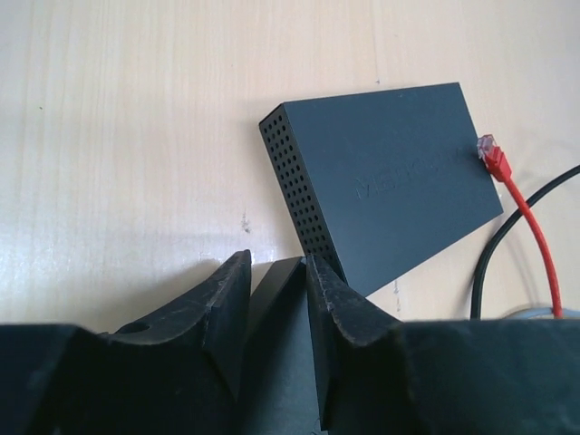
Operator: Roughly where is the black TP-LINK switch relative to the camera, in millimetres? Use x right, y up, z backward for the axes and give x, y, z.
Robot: (44, 19, -169)
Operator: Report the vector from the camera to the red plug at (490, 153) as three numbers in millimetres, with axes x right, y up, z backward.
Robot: (125, 43, -221)
